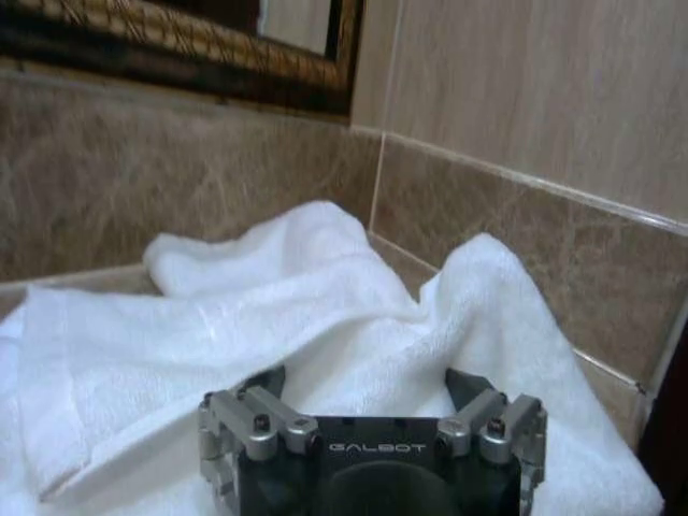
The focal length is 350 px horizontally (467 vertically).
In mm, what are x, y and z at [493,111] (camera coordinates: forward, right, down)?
(412, 166, -133)

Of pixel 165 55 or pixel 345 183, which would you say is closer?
pixel 165 55

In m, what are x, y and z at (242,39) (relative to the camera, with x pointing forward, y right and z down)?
(0.324, -0.103, -0.156)

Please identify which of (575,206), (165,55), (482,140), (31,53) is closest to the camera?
(31,53)

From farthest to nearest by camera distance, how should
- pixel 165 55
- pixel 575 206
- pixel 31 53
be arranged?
pixel 575 206, pixel 165 55, pixel 31 53

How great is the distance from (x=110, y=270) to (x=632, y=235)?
18.20 inches

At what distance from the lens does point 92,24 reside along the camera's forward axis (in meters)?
0.25

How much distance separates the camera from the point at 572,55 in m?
0.36

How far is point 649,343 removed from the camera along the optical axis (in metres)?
0.32

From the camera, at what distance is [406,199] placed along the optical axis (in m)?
0.48

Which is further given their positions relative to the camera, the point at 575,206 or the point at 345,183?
the point at 345,183

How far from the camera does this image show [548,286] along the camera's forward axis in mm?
367

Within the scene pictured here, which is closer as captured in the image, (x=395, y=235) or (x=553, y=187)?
(x=553, y=187)

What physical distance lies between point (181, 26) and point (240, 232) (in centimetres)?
15.2

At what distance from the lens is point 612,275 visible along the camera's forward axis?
0.33m

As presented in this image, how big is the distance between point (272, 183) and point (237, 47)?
0.11 metres

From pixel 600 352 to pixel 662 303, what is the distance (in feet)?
0.19

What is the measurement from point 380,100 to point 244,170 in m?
0.23

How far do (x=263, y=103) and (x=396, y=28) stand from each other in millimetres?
233

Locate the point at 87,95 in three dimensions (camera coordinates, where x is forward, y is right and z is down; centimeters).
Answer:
(26.0, -20.0, -9.4)

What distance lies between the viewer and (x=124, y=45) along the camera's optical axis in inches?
10.43

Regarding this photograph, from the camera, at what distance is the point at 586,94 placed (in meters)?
0.35

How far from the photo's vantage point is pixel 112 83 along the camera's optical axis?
0.888 ft
